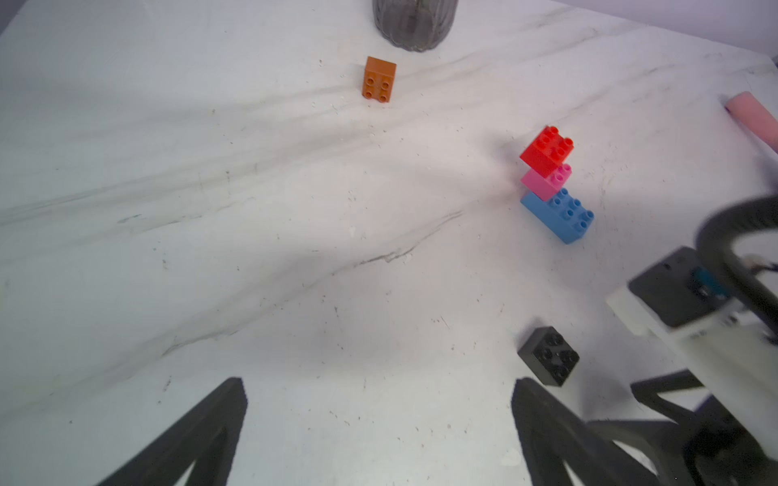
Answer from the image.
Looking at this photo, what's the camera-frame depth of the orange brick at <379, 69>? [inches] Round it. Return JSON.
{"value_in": 11}

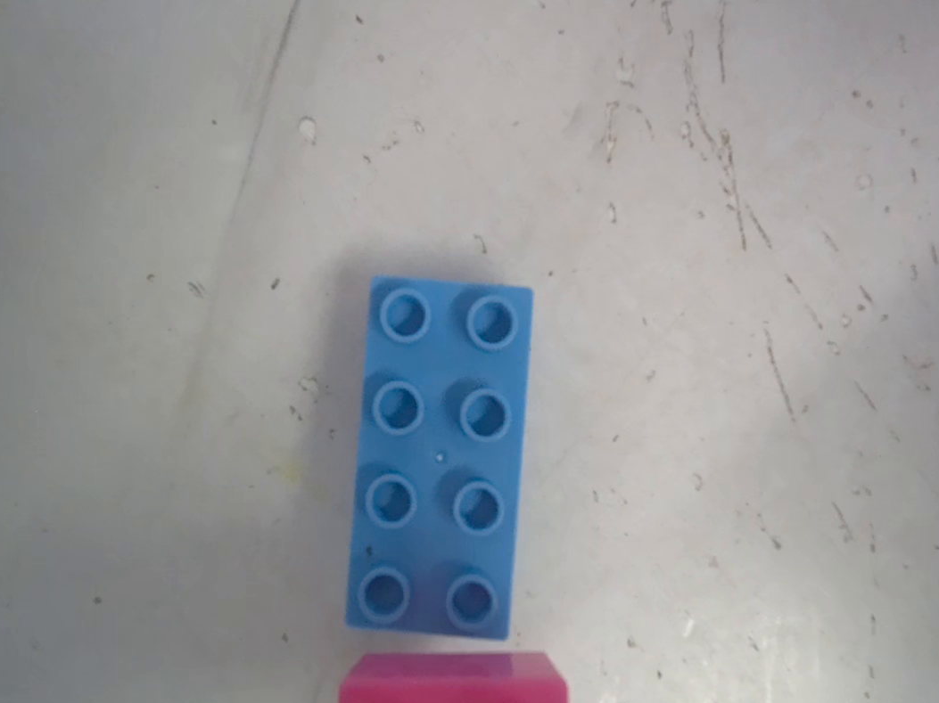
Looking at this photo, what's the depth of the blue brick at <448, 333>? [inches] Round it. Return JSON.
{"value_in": 4}

